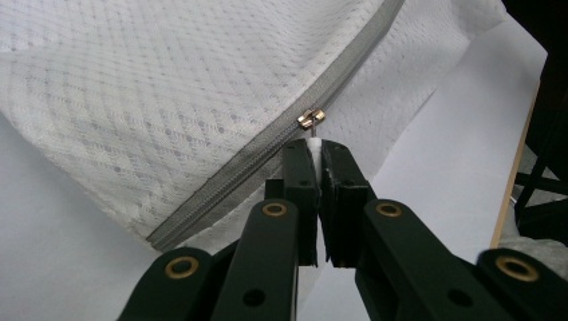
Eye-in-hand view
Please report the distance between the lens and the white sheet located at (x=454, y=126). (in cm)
It's 23.8cm away.
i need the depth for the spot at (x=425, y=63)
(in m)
The camera is 0.225m from the spot at (x=425, y=63).
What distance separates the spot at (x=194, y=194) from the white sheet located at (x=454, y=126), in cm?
About 22.3cm apart.
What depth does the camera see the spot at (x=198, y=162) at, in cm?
Roughly 9.9cm from the viewpoint.
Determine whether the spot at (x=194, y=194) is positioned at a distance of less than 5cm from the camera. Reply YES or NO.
NO
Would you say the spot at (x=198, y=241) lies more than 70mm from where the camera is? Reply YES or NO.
YES
